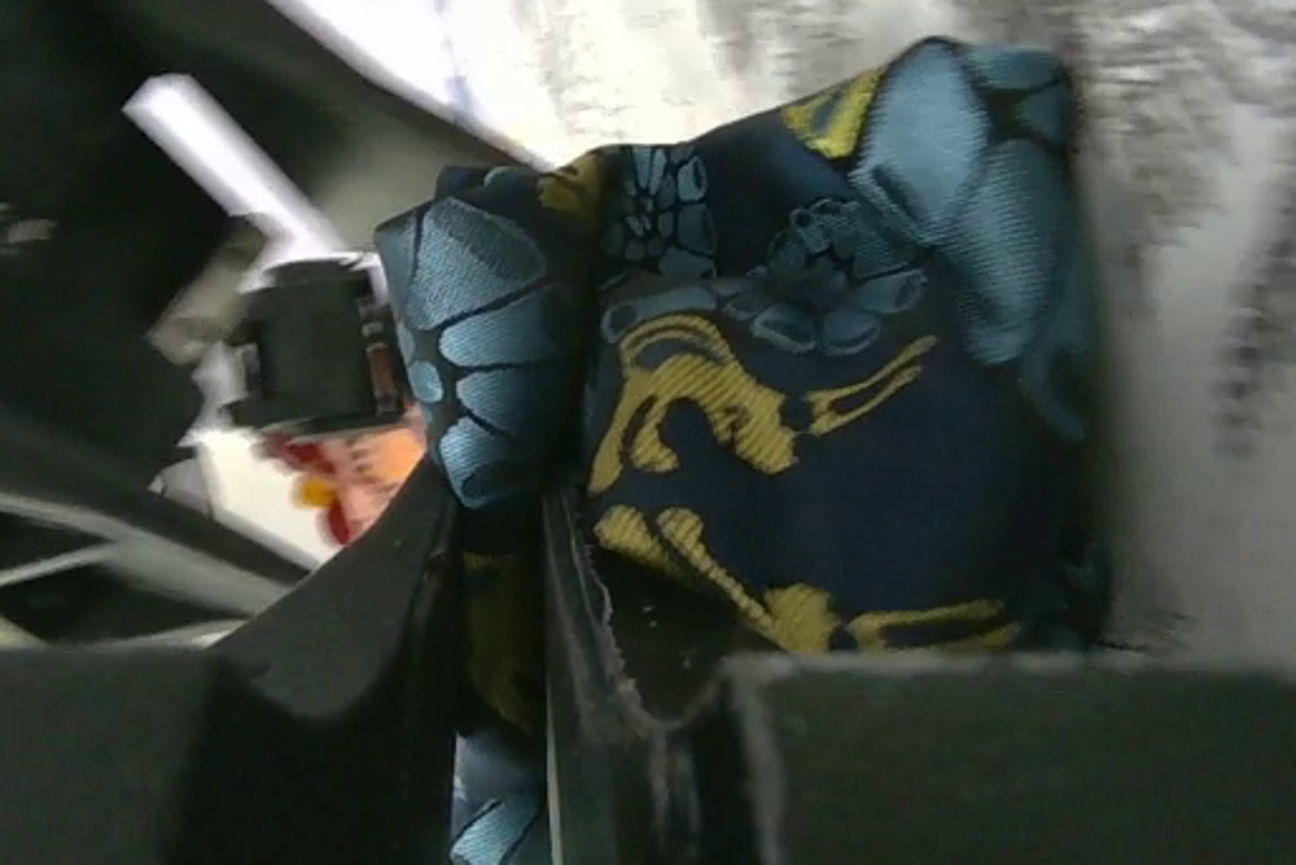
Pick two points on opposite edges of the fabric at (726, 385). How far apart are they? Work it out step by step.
True span ≈ 6.8 cm
Endpoints: (429, 435), (1096, 325)
Span in pixels = √((1096 - 429)² + (435 - 325)²) = 676 px
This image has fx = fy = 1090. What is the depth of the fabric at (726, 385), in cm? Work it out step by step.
Depth = focal length × true span / span in pixels = 1090 × 6.8 / 676 = 11.0 cm
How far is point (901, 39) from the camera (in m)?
0.119
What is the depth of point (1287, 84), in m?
0.069
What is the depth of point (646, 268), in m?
0.119
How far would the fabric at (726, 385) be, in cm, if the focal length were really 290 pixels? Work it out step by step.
Depth = focal length × true span / span in pixels = 290 × 6.8 / 676 = 2.9 cm
